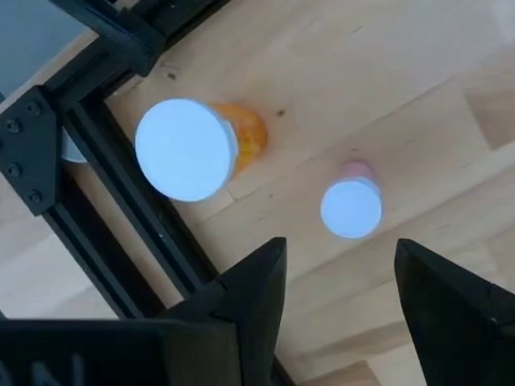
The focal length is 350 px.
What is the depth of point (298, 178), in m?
0.216
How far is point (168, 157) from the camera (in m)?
0.152
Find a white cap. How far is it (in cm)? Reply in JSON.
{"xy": [187, 149], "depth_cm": 15.0}
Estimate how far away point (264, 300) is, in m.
0.076
